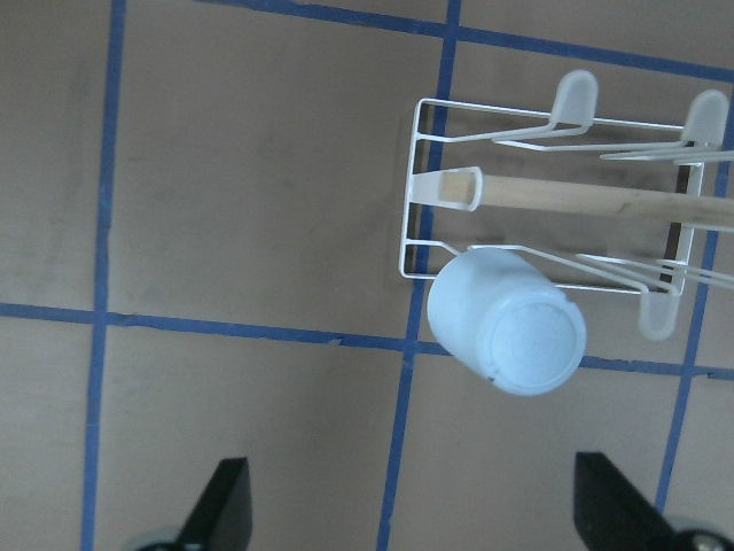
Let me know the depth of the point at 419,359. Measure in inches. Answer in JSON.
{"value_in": 17}
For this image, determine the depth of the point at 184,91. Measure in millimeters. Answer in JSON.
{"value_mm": 386}
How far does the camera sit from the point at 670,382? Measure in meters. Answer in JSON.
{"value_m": 0.45}
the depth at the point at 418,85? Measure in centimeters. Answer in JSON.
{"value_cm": 40}
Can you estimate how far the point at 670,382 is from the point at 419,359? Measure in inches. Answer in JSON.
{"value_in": 9}
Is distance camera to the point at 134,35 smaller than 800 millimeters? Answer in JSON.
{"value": true}
